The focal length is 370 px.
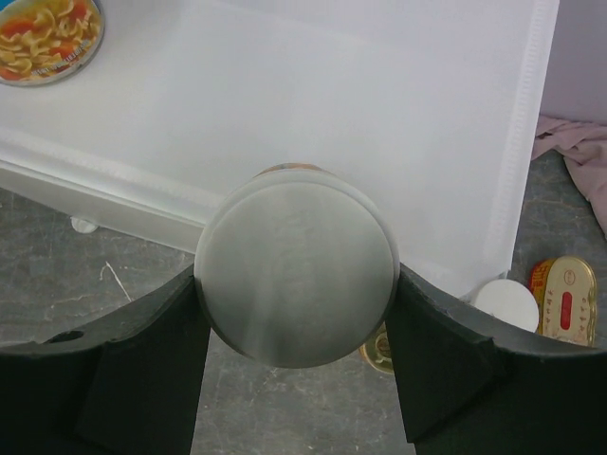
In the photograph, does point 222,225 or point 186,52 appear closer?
point 222,225

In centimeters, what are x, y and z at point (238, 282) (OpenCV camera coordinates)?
(-2.0, 1.7, 11.5)

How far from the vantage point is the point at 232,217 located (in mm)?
112

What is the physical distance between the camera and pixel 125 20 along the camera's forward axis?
9.11 inches

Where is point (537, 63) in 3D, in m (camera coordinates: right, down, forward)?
(0.149, -0.105, 0.234)

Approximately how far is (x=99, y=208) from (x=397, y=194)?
0.718ft

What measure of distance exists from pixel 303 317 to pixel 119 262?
45.4 centimetres

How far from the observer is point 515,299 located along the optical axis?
197 mm

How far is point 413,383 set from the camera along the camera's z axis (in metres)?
0.105

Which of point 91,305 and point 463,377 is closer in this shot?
point 463,377

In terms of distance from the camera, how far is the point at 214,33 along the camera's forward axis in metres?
0.232

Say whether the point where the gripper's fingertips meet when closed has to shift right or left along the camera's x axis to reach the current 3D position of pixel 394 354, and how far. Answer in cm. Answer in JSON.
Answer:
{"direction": "right", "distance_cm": 3.3}

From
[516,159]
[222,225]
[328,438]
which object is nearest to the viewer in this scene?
[222,225]

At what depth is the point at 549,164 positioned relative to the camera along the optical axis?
1.853 feet

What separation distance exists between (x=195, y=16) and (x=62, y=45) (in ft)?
0.262

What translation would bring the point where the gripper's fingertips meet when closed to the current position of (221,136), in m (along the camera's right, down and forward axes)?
(-0.046, -0.071, 0.068)

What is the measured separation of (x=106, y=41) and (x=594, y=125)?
62.6cm

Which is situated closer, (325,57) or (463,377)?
(463,377)

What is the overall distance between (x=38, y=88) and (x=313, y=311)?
0.716 ft

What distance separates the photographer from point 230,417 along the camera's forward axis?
468mm

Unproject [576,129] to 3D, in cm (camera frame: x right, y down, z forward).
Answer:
(39.6, -14.4, 53.1)

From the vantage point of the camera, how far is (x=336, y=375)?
0.486 m

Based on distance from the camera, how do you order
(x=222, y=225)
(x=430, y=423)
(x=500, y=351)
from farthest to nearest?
(x=222, y=225)
(x=430, y=423)
(x=500, y=351)

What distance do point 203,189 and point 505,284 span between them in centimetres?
17.4

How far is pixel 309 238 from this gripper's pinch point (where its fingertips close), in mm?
39

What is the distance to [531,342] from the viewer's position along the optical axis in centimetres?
6.8

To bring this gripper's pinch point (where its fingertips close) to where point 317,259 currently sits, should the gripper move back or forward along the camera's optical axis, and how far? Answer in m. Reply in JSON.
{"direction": "back", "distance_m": 0.035}
